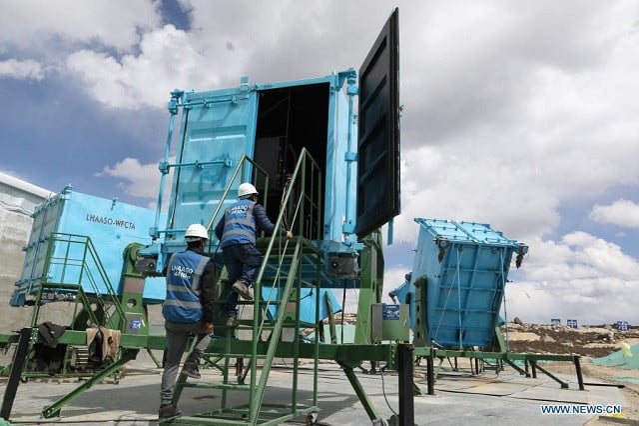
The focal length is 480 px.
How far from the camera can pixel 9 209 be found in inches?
630

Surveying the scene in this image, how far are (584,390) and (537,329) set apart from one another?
104ft

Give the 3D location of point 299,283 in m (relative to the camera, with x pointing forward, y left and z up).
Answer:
(5.01, 0.21, -0.74)

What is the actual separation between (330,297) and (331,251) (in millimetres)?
6808

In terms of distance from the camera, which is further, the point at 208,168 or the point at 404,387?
the point at 208,168

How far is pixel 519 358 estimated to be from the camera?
962 cm

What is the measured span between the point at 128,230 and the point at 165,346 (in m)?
9.31

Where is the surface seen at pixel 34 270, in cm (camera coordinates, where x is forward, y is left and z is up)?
(1247, 741, -149)

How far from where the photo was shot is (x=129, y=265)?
1080 cm

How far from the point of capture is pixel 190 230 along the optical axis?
4.96 meters

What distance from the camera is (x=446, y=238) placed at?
1158 cm

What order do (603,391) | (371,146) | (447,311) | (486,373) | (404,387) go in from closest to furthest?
(404,387), (371,146), (603,391), (447,311), (486,373)

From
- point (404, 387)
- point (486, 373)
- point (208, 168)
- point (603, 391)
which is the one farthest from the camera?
point (486, 373)

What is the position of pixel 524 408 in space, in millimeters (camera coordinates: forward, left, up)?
(6742, -2884, -2744)

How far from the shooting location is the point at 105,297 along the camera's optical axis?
12711mm

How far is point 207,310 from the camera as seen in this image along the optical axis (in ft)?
15.1

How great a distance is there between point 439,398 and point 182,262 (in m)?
5.15

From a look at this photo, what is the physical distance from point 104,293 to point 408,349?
418 inches

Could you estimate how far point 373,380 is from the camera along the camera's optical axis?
11195 millimetres

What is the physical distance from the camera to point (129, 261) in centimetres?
1075

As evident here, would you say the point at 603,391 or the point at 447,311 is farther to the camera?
the point at 447,311

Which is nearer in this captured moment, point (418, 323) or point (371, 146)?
point (371, 146)

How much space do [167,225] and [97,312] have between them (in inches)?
264
